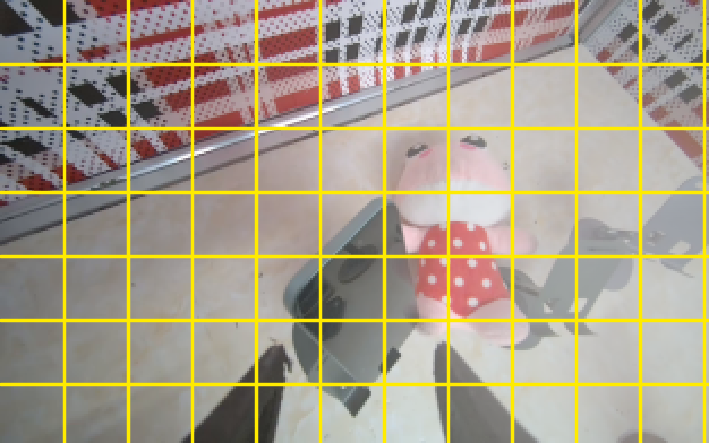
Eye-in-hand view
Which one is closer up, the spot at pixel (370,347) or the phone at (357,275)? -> The phone at (357,275).
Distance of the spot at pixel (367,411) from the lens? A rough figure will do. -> Around 9 inches.
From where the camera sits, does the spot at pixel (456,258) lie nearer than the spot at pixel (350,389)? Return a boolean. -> False
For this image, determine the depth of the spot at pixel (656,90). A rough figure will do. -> Around 17 inches.
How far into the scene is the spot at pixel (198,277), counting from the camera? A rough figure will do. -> Around 10 inches.
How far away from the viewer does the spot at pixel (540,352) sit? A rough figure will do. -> Around 11 inches.
